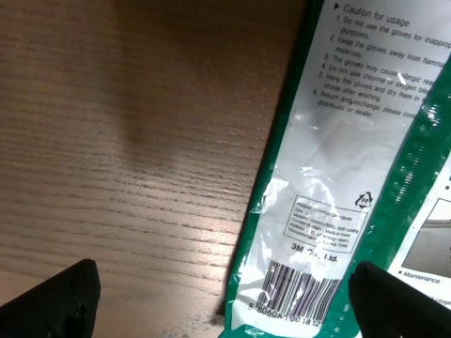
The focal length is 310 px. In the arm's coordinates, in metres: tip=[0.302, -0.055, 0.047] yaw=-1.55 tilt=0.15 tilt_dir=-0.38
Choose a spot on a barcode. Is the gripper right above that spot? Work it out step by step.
Barcode: at (297, 295)
Where the gripper would land: (214, 201)
Offset right in the picture ~ 0.041 m
Offset up in the picture ~ -0.046 m
Picture right, in the arm's axes = (cos(yaw), sin(yaw)) = (cos(-1.55), sin(-1.55)) = (0.021, -1.000)
Picture up, in the arm's axes = (-sin(yaw), cos(yaw)) = (1.000, 0.021)
Move = offset right * picture right + offset up * picture up = 0.041 * (0.021, -1.000) + (-0.046) * (1.000, 0.021) = (-0.045, -0.042) m
Goal = tip + move = (0.302, -0.055) + (-0.045, -0.042) = (0.257, -0.097) m
Length of the move = sqrt((-0.045)**2 + (-0.042)**2) = 0.062 m
Lined up (within 0.02 m)? 0.062 >= 0.02, so no
